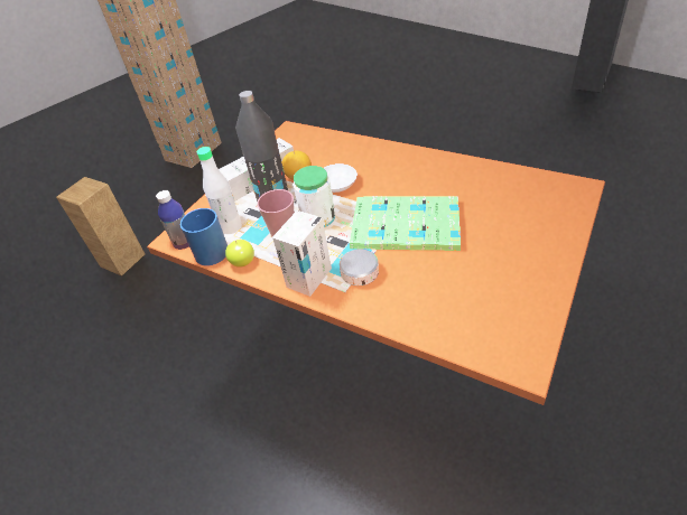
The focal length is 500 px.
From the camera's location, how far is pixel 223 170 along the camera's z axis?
1313 millimetres

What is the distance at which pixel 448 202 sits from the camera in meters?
1.204

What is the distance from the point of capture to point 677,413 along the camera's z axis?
1.670 meters

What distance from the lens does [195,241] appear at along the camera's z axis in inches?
43.64

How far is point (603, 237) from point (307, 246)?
176.3cm

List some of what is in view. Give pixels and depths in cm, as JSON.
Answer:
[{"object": "bottle", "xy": [259, 147], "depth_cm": 114.5}, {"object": "box", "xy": [303, 252], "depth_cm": 98.0}, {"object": "jar", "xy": [314, 193], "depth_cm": 112.7}, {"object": "book", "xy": [406, 223], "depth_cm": 116.7}]

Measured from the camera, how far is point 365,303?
1037mm

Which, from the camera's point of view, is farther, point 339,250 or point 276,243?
point 339,250

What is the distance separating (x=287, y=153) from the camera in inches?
52.70

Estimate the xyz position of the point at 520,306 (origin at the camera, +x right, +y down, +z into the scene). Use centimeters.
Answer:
(34.8, 9.5, 99.2)

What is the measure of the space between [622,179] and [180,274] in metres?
2.241

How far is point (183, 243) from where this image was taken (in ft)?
3.962

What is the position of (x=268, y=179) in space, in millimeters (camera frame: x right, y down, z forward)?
(-187, -194, 1213)

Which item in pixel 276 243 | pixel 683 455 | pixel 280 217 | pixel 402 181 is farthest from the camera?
pixel 683 455

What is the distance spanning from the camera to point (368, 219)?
1190mm

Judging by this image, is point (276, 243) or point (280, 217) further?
point (280, 217)

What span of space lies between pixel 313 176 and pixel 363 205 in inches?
6.37

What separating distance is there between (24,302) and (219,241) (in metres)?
1.754
